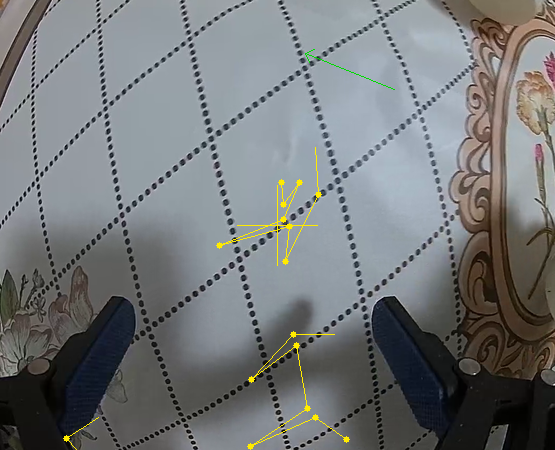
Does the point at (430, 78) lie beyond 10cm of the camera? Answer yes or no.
Yes.

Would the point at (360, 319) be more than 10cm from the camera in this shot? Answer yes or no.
Yes.

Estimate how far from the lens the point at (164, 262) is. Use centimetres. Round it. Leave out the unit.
24

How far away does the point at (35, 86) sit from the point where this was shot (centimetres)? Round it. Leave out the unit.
23

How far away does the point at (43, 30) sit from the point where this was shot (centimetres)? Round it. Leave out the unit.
23

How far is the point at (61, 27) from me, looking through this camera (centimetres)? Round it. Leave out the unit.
23

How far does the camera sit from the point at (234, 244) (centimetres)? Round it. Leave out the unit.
24

